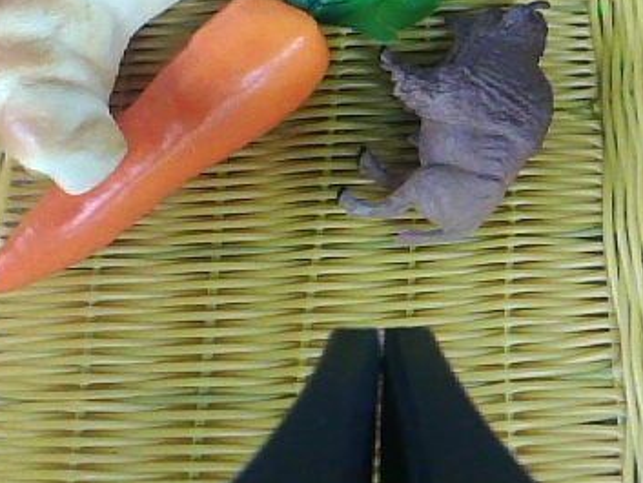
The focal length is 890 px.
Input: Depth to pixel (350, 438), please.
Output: 0.089m
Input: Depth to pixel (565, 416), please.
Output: 0.292m
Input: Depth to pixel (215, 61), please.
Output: 0.299m
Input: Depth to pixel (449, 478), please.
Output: 0.077m
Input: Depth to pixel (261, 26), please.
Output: 0.297m
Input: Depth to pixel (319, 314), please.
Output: 0.310m
